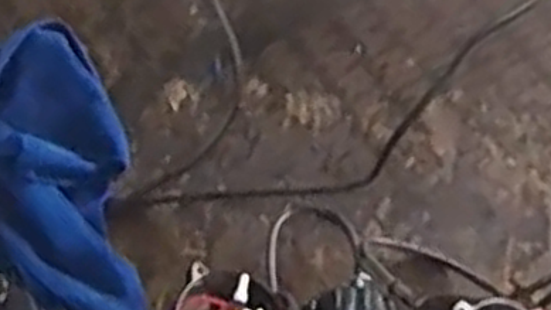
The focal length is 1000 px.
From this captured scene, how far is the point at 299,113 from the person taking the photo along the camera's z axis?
0.985 m

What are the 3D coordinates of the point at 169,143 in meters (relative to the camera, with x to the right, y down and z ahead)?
(-0.104, -0.011, 0.969)

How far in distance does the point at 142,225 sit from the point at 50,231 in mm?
85

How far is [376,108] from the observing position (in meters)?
1.010

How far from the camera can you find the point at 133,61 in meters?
1.022

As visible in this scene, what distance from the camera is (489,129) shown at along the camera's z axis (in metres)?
0.989

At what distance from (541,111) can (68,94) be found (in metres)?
0.458

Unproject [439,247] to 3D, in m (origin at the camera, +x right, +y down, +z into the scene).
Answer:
(0.145, 0.082, 0.915)

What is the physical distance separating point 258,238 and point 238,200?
1.57 inches

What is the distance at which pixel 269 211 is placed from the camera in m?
0.938

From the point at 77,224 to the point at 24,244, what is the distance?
5.5cm

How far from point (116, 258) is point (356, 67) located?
0.306 metres

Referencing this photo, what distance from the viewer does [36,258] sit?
86.3 cm

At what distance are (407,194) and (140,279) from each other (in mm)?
271

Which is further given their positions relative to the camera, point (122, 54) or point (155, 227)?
point (122, 54)

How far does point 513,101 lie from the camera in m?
1.000

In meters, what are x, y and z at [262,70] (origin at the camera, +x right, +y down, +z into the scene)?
(-0.013, -0.085, 1.001)

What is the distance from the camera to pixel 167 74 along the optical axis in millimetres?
1014

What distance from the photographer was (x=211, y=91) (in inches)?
39.37

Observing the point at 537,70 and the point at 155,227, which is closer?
the point at 155,227
